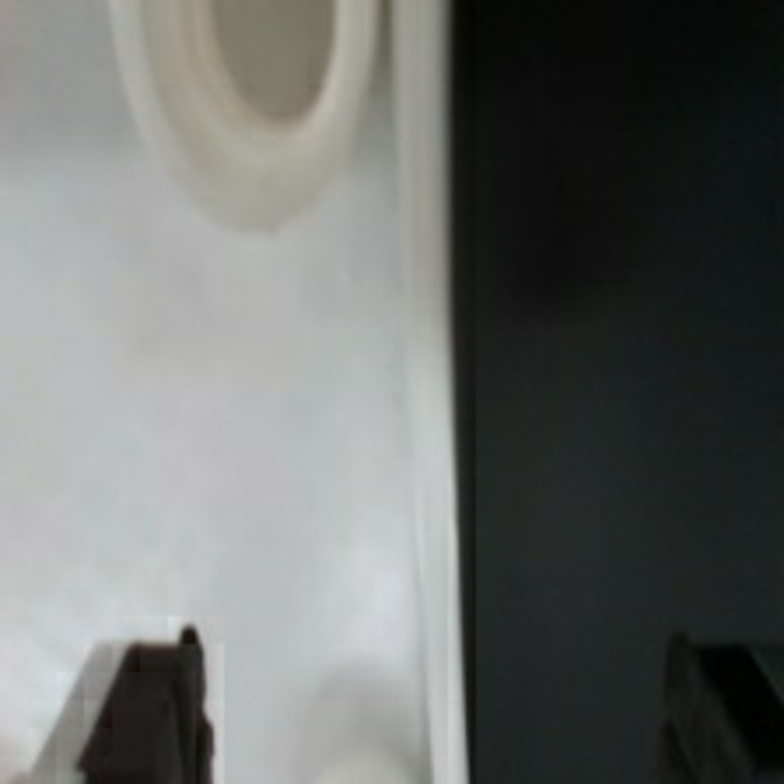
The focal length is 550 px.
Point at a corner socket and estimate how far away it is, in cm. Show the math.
Position in the image: (253, 89)
Edge pixels: (134, 115), (362, 115)
Size in pixels = 362 - 134 = 228 px
Real size ~ 4.4 cm
Depth = focal length * real size / size in pixels = 550 * 4.4 / 228 = 10.6 cm
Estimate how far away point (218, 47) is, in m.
0.111
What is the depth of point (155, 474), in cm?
12.9
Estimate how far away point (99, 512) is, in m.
0.131
